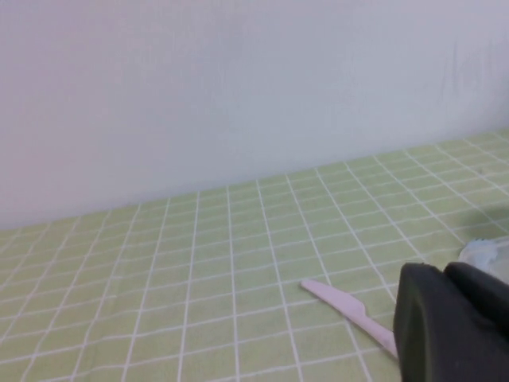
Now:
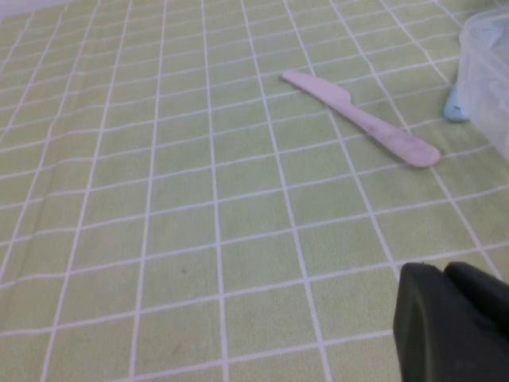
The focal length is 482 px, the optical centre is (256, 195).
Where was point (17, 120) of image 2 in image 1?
[56, 323]
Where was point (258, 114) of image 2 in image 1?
[279, 323]
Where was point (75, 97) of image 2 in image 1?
[111, 301]
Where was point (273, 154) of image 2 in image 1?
[295, 366]
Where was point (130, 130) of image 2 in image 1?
[161, 336]
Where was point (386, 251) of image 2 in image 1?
out of view
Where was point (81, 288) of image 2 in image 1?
out of view
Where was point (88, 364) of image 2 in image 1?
out of view
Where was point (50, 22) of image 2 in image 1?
[94, 227]
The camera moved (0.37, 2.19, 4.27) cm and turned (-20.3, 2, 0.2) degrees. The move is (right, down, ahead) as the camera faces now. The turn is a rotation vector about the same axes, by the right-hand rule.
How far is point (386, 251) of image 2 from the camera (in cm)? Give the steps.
Match in image 1: out of view, so can't triangulate
Estimated depth ≈ 25.7 cm
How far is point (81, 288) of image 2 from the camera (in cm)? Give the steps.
Match in image 1: out of view, so can't triangulate
Estimated depth ≈ 27.7 cm
